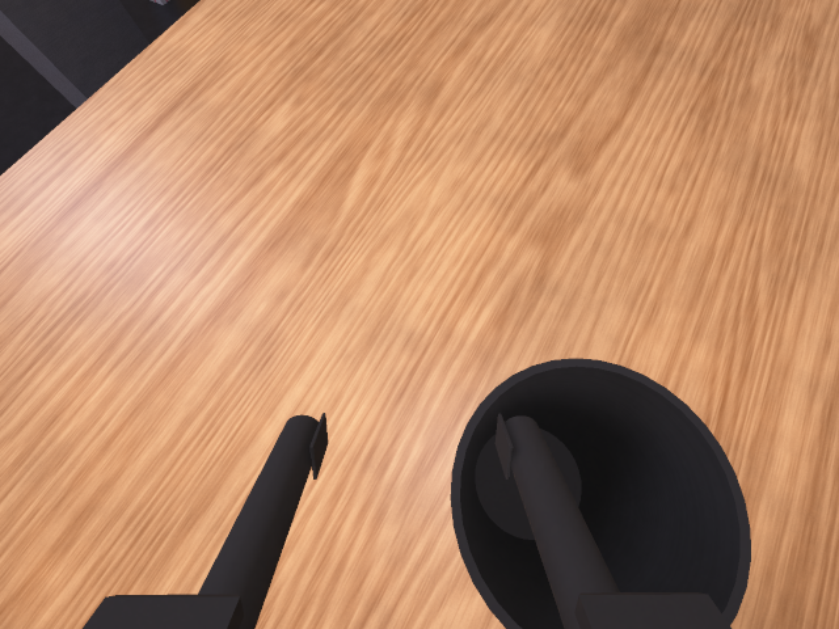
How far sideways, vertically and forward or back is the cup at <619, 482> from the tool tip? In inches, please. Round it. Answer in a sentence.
Travel 4 in to the right, 2 in down and 1 in forward.
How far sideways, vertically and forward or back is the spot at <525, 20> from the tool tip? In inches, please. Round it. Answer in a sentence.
Travel 4 in to the right, 8 in up and 12 in forward.
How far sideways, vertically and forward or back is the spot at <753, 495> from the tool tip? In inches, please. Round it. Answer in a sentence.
Travel 7 in to the right, 3 in down and 2 in forward.
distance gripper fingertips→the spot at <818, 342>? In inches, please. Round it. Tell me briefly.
roughly 11 in
